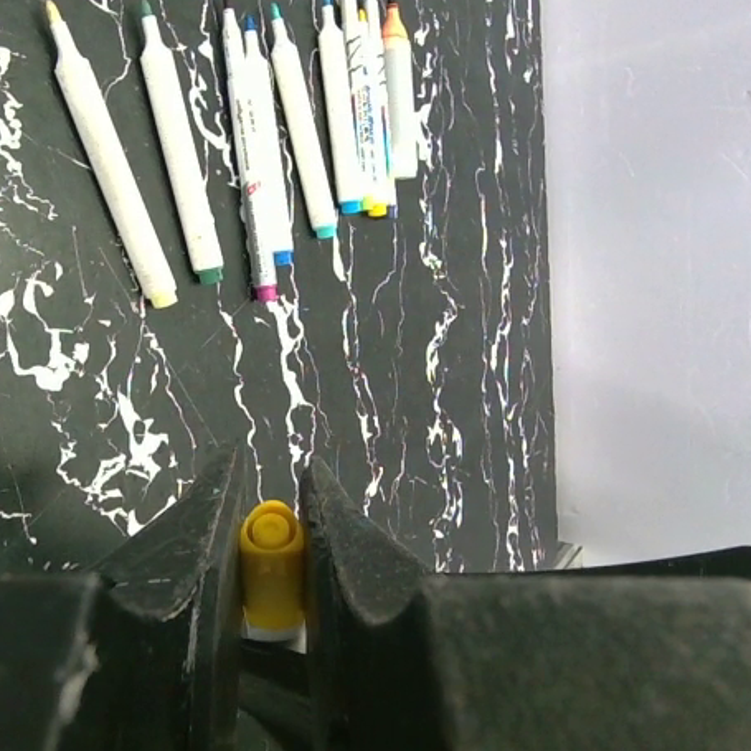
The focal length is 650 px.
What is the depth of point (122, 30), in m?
0.247
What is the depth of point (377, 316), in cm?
39.3
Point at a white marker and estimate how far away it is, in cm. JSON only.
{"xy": [80, 85], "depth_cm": 22.6}
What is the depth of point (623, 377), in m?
0.634
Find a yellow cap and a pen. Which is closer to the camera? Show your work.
Yellow cap: pixel (273, 533), depth ~ 12.4 cm
Pen: pixel (288, 68), depth ~ 30.9 cm
Depths: 12.4 < 30.9
Closer: yellow cap
